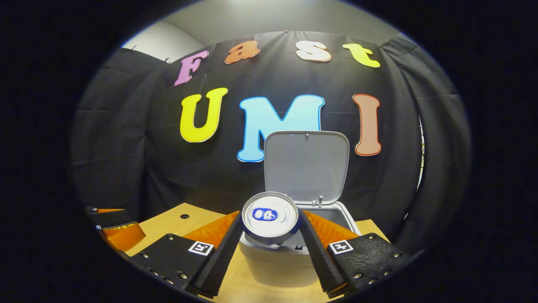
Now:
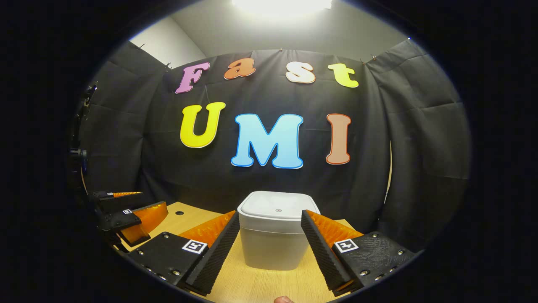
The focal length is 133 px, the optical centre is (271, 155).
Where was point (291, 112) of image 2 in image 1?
[309, 93]
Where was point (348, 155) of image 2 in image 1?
[379, 144]
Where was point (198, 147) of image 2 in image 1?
[199, 142]
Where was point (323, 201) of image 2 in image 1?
[351, 199]
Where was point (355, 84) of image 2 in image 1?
[377, 64]
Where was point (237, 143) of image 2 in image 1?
[244, 134]
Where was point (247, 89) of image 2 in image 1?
[252, 71]
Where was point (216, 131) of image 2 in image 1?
[218, 120]
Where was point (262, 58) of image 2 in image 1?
[266, 39]
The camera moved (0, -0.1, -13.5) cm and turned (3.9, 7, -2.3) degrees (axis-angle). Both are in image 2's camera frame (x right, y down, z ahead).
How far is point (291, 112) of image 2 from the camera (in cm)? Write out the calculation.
In image 1: (309, 93)
Lens distortion: too large to triangulate
Estimated depth ≈ 64.2 cm
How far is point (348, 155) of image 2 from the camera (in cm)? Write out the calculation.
In image 1: (379, 144)
Lens distortion: too large to triangulate
Estimated depth ≈ 63.8 cm
